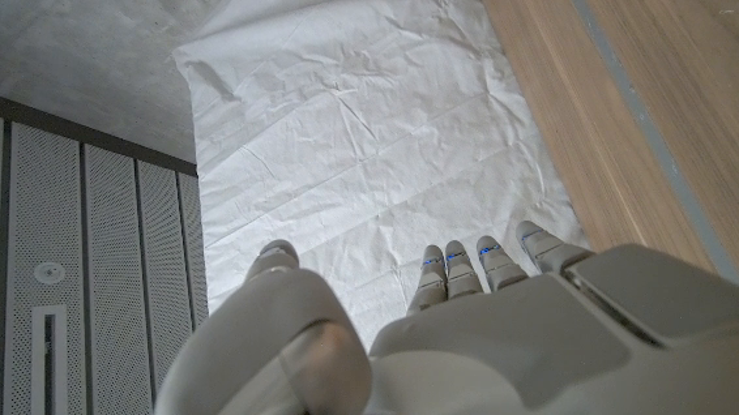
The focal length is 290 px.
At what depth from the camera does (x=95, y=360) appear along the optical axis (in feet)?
3.535

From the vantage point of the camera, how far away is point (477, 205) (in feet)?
1.754

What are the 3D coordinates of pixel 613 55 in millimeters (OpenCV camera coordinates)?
(225, -129, 260)

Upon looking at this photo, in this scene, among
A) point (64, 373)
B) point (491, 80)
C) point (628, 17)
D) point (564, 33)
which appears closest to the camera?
point (628, 17)

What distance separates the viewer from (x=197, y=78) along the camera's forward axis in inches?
37.08

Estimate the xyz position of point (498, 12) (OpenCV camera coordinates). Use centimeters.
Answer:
(23.7, -32.8, 53.4)

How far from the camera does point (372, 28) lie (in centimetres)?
69.6

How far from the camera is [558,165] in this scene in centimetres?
48.0

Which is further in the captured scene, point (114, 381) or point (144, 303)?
point (144, 303)

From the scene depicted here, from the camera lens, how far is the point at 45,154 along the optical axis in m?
1.173

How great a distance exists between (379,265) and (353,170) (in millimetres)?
204

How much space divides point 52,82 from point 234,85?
2.566 ft

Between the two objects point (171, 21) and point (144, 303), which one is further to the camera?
point (144, 303)

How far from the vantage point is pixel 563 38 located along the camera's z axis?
1.102 ft

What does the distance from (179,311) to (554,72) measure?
162.7 cm

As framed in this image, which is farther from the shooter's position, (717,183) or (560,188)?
(560,188)

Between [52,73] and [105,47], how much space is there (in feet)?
0.737

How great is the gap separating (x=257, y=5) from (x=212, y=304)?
30.36 inches

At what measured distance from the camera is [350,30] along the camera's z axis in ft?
2.382

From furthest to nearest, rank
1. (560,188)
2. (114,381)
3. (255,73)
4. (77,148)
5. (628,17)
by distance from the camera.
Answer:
(77,148) → (114,381) → (255,73) → (560,188) → (628,17)

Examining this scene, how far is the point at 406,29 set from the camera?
2.139ft

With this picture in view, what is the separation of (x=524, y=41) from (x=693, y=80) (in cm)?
31.6

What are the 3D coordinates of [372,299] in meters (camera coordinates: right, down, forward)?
(0.008, 0.169, 0.568)
